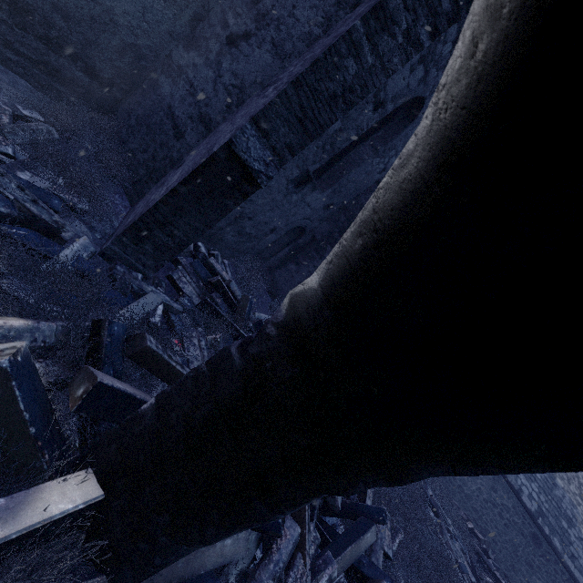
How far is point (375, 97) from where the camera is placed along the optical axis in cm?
499

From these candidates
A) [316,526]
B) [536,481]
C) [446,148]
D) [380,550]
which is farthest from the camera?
[536,481]

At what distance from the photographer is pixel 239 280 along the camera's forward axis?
696 centimetres

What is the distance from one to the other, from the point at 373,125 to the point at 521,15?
5.99m

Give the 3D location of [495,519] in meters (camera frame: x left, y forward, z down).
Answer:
(-9.05, 12.96, 10.15)

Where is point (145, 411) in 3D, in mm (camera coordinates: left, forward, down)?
(882, 1758, 722)

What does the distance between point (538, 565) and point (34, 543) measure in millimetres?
19026

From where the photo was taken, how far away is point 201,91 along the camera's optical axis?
465 centimetres

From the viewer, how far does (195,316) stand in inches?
159

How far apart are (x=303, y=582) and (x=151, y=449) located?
2.47m

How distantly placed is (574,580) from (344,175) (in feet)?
60.2

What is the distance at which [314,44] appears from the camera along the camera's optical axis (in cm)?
397

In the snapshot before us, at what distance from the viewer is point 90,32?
13.9 feet

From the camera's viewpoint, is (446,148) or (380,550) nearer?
(446,148)

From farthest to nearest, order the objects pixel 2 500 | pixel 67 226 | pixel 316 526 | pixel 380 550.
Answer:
pixel 380 550 > pixel 316 526 > pixel 67 226 > pixel 2 500

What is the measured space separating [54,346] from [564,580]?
20.0 m

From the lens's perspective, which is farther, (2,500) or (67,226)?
(67,226)

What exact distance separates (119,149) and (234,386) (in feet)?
17.6

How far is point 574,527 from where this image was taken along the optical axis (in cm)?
1286

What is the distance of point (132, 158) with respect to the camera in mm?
5004

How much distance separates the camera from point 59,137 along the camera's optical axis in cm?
408

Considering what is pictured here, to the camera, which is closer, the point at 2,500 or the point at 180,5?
the point at 2,500

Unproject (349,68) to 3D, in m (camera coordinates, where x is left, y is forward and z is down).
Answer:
(-0.62, 3.10, -2.37)
